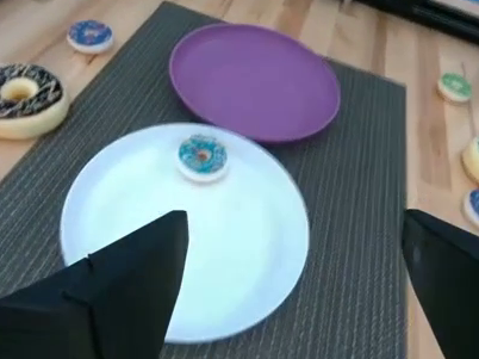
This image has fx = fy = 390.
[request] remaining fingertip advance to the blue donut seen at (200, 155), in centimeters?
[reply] ~24.1 cm
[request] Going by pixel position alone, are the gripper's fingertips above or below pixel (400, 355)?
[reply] above
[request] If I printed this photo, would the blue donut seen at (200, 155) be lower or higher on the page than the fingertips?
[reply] higher
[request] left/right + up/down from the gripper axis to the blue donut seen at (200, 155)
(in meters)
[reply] left by 0.068 m, then down by 0.060 m
